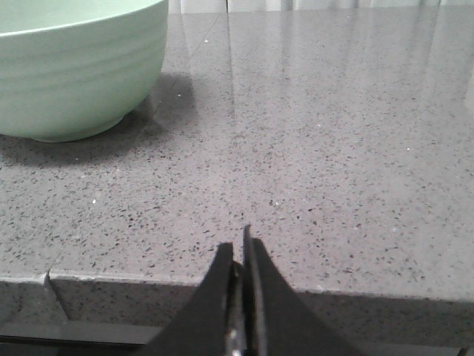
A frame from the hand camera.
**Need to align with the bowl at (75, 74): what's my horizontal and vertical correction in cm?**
Left: 10.4 cm, then up: 4.6 cm

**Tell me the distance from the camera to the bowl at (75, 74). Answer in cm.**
23.1 cm

